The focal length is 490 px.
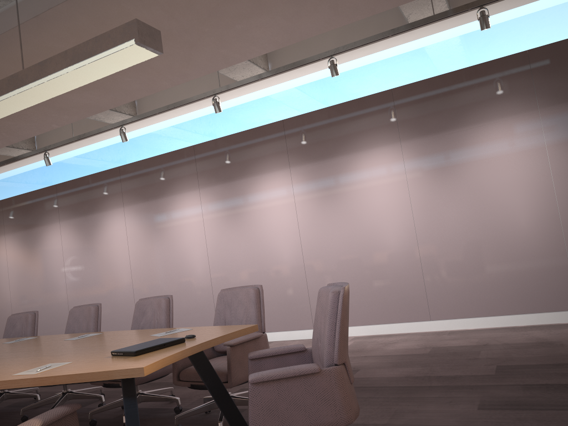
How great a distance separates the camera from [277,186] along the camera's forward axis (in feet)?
22.6

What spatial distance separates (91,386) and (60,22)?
394 centimetres

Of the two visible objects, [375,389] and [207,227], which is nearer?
[375,389]

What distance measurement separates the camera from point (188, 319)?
755 centimetres

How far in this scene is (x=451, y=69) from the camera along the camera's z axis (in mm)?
6205

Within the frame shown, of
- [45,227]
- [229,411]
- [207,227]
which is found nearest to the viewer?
[229,411]

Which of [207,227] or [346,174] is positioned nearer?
[346,174]

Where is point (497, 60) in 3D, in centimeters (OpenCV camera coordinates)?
(246, -175, 566)

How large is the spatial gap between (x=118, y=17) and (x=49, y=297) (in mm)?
6758

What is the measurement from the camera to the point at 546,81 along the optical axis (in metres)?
5.44

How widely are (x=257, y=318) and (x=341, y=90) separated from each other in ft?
13.6

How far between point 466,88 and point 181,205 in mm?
4384

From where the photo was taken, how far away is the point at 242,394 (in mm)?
3733

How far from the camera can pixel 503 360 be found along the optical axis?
165 inches

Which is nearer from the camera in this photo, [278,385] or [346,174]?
[278,385]

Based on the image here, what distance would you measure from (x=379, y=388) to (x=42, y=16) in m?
3.78

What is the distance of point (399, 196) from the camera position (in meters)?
6.14

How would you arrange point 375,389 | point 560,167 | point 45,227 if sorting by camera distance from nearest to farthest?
point 375,389 < point 560,167 < point 45,227

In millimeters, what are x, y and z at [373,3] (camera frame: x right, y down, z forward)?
(734, -1732, 4058)

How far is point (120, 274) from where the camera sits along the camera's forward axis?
323 inches

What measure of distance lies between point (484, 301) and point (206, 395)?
332 centimetres

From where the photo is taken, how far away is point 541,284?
5425mm

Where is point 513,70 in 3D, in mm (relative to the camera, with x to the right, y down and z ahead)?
(2606, -1617, 5589)
